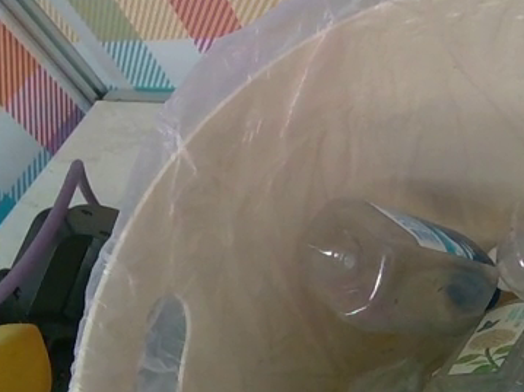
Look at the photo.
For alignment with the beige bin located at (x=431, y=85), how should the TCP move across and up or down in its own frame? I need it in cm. 5.1 right, then 2.9 down
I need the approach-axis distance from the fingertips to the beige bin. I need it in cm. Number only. 19.6
